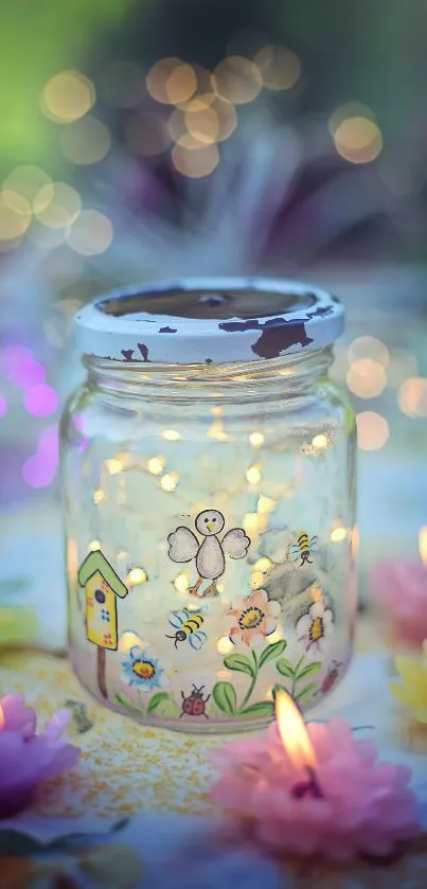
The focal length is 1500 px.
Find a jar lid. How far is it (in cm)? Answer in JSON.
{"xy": [209, 320], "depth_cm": 37.8}
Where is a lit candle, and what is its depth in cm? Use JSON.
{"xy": [315, 788], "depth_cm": 34.7}
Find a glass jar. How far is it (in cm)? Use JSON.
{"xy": [208, 501], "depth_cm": 42.5}
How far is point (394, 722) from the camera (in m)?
0.396
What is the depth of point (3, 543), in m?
0.516
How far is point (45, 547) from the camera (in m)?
0.513
